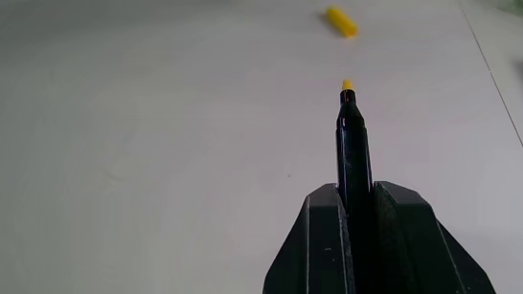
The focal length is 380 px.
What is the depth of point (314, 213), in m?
0.076
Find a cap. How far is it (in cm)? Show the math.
Position in the image: (340, 20)
Endpoints: (328, 9), (355, 36)
Apparent size = sqrt((355 - 328)^2 + (36 - 9)^2) = 38 px
Actual size: about 3.8 cm
Distance = focal length * actual size / apparent size = 380 * 3.8 / 38 = 38.0 cm
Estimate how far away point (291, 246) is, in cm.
7.1
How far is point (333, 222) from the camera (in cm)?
7.3
